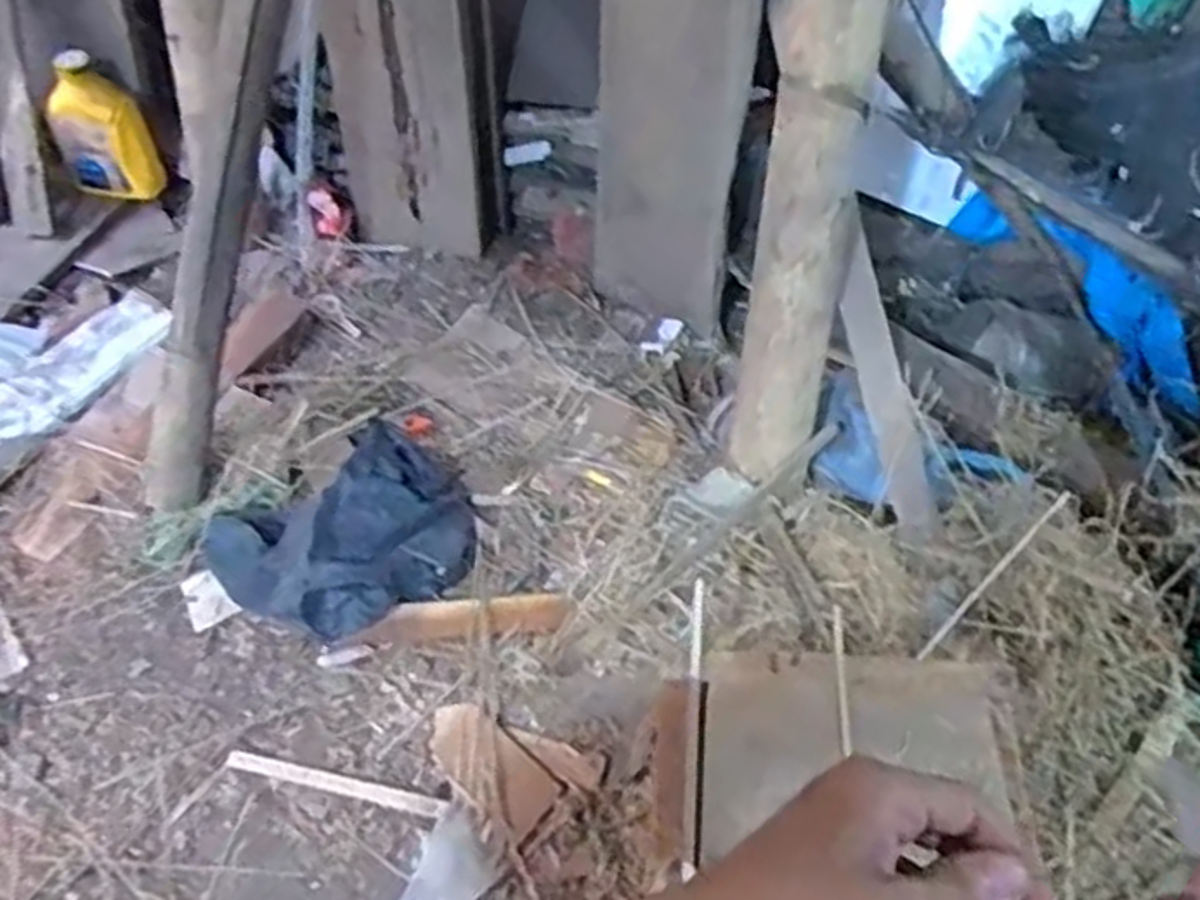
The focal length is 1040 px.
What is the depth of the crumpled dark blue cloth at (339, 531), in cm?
102.9
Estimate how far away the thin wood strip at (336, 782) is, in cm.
89.7
